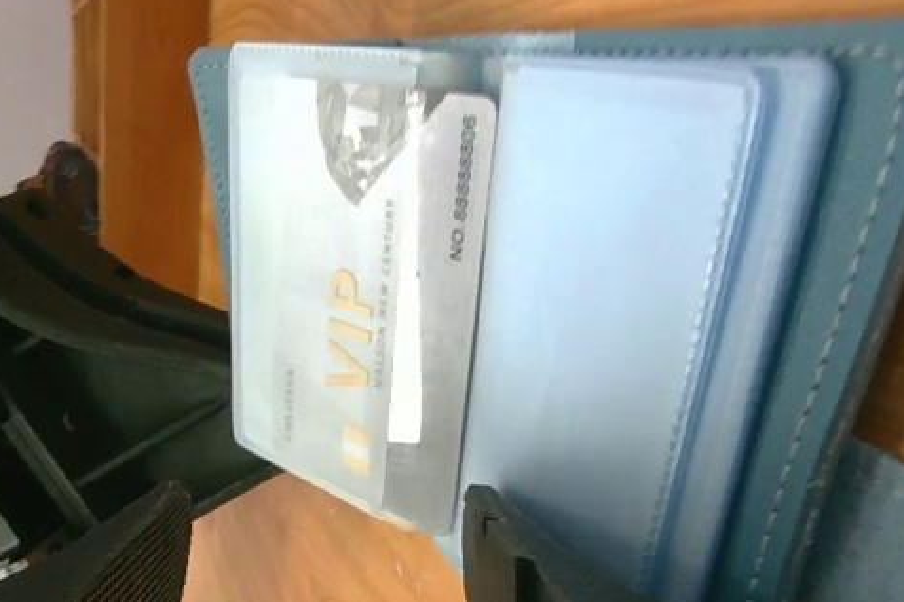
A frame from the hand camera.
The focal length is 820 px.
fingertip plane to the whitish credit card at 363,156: 5 centimeters
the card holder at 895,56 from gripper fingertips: 11 centimeters
